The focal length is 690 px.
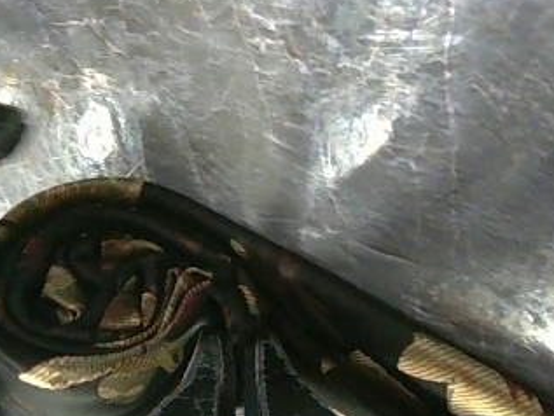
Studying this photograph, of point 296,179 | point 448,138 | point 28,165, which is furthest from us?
point 28,165

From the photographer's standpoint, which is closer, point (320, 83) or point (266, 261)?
point (320, 83)

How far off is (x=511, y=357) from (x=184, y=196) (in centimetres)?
7.0

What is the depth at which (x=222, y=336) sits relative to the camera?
132 millimetres

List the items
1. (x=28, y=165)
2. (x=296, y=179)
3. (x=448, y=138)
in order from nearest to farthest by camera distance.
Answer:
(x=448, y=138), (x=296, y=179), (x=28, y=165)

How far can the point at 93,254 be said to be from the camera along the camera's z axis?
0.141 m

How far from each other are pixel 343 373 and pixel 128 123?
0.214 feet

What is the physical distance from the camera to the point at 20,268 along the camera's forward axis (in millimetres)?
132

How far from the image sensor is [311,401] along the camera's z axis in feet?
0.320

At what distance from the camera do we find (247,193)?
0.129 metres

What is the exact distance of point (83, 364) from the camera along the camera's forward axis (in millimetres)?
123

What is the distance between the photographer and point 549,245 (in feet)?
0.315

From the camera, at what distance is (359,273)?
125 millimetres

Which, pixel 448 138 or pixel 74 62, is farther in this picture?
pixel 74 62

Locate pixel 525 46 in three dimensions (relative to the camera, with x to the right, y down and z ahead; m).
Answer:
(0.028, -0.019, 0.080)

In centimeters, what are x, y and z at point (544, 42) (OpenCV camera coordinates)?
(3.0, -1.9, 7.9)

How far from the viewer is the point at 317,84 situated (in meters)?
0.102

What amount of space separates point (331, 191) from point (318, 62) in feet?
0.079

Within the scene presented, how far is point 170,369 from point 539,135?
81 mm

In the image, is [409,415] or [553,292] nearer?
[553,292]

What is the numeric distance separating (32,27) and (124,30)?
0.027 m

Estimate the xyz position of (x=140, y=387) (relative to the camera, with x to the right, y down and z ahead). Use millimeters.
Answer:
(-26, 34, 128)

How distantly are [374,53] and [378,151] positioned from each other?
1.6 cm
